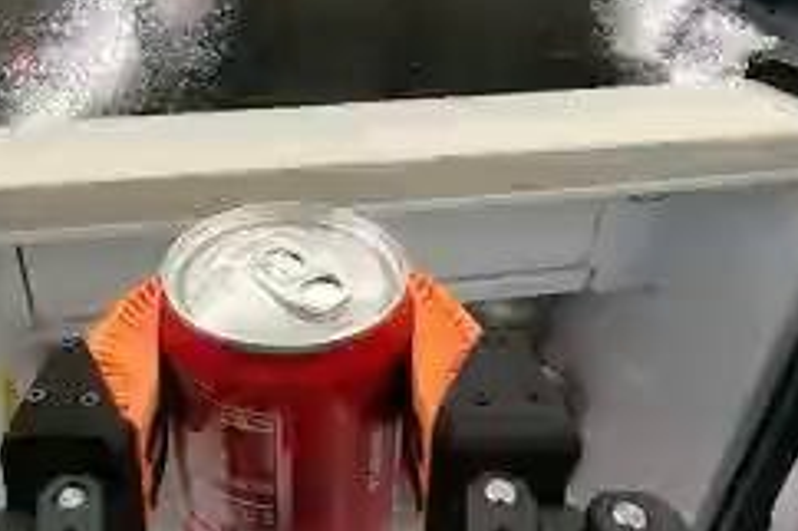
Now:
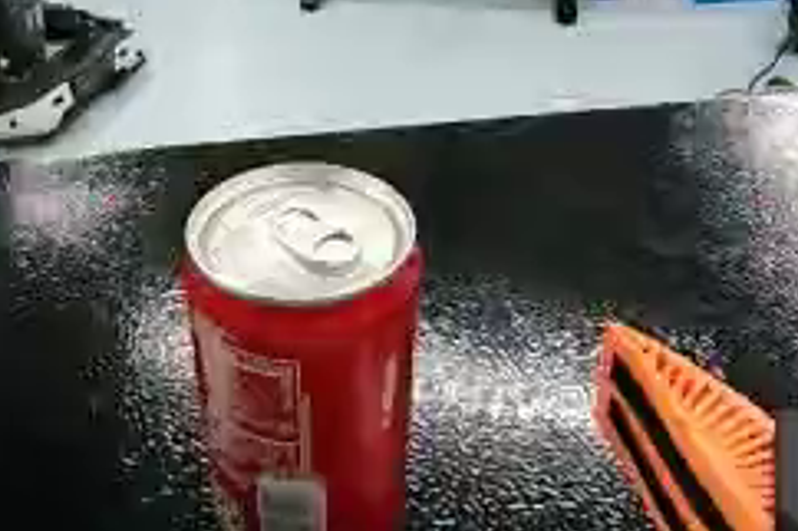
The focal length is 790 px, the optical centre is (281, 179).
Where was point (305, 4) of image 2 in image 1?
out of view
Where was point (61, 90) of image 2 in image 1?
hidden
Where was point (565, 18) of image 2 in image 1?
out of view
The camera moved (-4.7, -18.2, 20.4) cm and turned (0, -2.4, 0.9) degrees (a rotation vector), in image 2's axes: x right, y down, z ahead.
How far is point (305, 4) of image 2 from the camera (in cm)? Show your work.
Same point in image 1: out of view, so can't triangulate
Depth ≈ 287.1 cm
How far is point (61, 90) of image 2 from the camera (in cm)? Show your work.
Same point in image 1: hidden, so can't triangulate
Depth ≈ 209.3 cm
